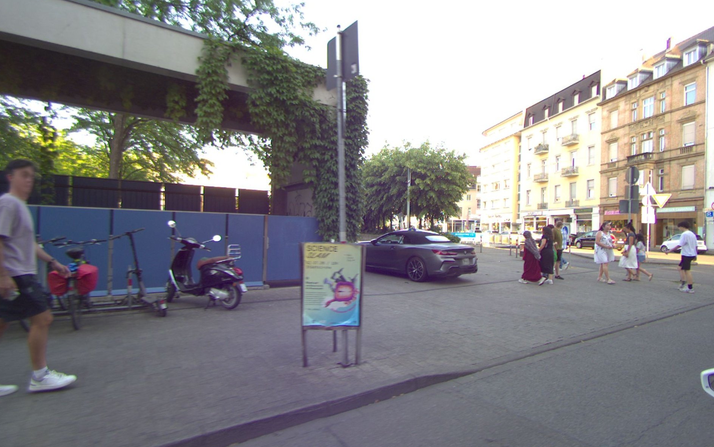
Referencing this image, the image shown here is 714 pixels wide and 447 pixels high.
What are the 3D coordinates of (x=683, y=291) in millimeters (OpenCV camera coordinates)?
(8416, 1686, 9511)

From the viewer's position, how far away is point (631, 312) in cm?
711

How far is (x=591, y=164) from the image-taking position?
4462 centimetres

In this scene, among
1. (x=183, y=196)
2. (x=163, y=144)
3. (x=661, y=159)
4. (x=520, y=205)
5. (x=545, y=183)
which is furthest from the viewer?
(x=520, y=205)

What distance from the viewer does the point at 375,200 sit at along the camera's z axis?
2828cm

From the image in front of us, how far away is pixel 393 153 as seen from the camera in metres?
26.3

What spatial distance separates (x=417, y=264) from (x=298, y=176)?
4.11 metres

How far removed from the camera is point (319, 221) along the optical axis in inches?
348

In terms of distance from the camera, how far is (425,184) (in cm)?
2358

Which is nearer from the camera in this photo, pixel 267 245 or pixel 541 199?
pixel 267 245

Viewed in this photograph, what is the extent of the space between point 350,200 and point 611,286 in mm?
7530

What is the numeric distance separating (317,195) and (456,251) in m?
4.14

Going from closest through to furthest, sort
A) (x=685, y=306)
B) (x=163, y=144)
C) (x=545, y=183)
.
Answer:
1. (x=685, y=306)
2. (x=163, y=144)
3. (x=545, y=183)

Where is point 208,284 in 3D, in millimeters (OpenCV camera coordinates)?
(-2476, 972, 6209)

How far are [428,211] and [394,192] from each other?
308 cm

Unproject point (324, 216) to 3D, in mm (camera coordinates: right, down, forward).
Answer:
(-776, -170, 8800)

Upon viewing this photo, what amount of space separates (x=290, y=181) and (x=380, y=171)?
16757 millimetres

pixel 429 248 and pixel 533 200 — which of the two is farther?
pixel 533 200

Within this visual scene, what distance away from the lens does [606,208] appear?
4226 centimetres

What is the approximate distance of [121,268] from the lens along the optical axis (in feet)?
22.1

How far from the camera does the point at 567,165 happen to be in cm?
4886

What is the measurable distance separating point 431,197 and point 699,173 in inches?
1061

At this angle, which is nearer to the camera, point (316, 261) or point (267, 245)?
point (316, 261)
